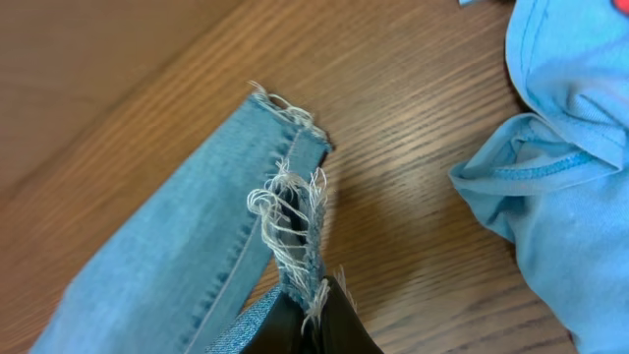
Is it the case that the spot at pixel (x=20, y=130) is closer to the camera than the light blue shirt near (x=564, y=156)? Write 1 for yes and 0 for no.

0

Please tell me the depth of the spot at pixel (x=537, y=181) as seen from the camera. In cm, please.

16.2 cm

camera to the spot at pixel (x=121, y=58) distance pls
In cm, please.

24.6 cm

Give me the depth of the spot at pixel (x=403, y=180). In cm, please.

20.3 cm

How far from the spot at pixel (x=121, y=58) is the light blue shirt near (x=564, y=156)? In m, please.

0.300 m

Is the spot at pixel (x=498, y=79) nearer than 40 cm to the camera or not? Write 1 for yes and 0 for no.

1

